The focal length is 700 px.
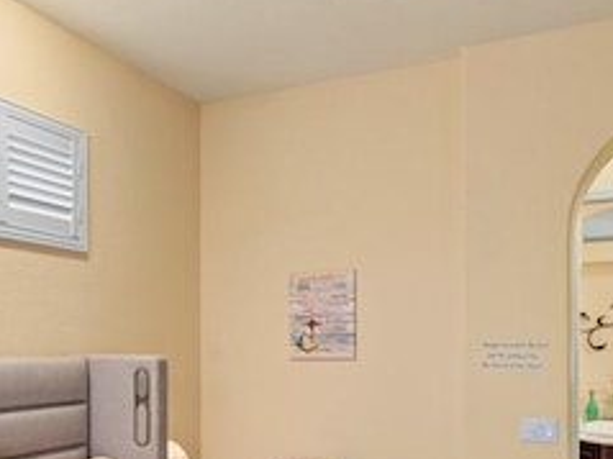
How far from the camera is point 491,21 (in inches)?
134

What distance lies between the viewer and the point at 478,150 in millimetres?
3538

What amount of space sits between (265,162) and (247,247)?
49cm

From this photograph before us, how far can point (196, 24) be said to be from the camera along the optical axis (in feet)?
10.7

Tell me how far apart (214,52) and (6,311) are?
164cm

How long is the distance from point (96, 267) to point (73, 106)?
2.42ft

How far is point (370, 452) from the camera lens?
365 cm

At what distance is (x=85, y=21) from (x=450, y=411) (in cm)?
251

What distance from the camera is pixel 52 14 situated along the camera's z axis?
10.0 ft

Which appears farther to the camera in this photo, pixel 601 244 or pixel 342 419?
pixel 601 244

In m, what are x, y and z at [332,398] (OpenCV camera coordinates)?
(0.12, 0.93, 3.77)

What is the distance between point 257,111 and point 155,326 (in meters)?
1.38

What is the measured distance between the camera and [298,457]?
373 cm

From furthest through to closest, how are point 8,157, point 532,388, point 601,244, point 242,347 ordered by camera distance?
point 601,244 > point 242,347 > point 532,388 > point 8,157

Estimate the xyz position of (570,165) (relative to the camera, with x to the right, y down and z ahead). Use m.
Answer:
(1.12, -0.25, 3.38)

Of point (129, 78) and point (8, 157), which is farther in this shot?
point (129, 78)

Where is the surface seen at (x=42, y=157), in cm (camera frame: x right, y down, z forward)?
(-114, -30, 295)

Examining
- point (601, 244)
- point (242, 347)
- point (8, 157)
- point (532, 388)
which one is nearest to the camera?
point (8, 157)

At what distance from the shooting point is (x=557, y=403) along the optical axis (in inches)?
128

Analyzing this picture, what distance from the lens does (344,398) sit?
3748mm

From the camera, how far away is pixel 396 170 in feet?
12.6

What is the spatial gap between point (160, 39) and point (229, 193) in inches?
41.0

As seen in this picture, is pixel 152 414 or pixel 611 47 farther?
pixel 611 47
